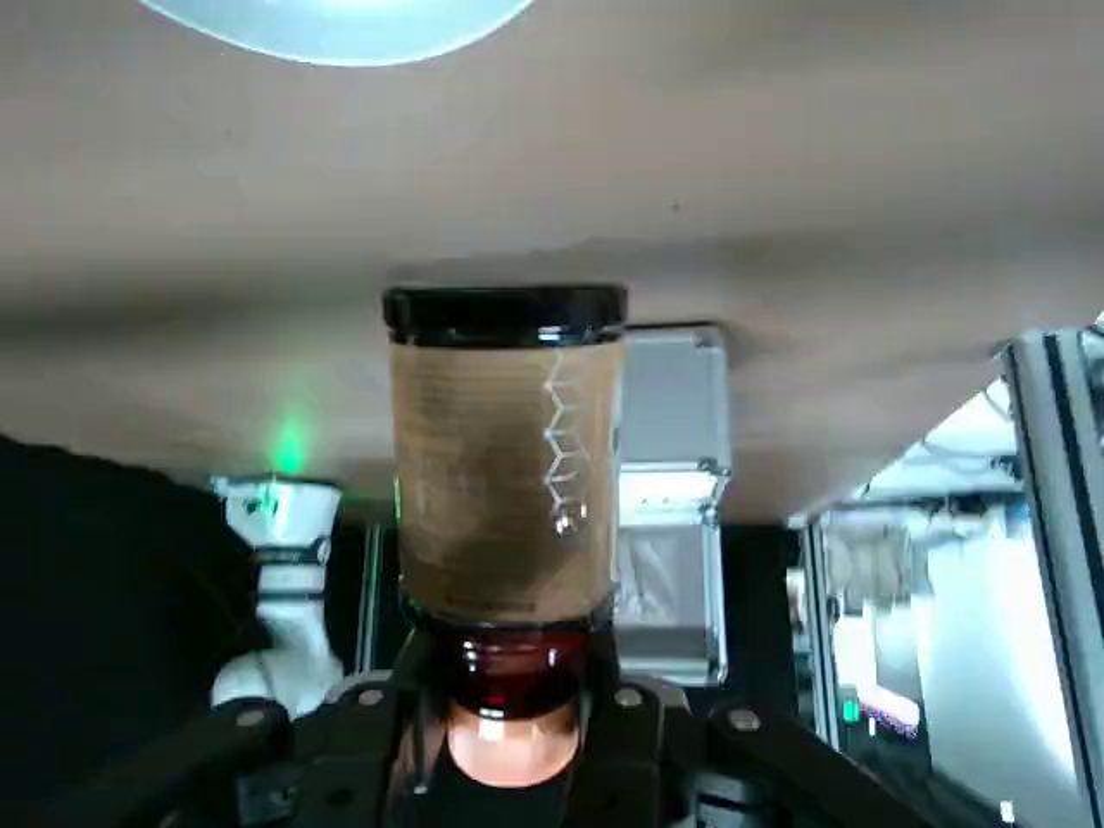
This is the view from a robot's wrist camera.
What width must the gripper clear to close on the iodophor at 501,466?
38 mm

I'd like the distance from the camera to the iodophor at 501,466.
109 mm

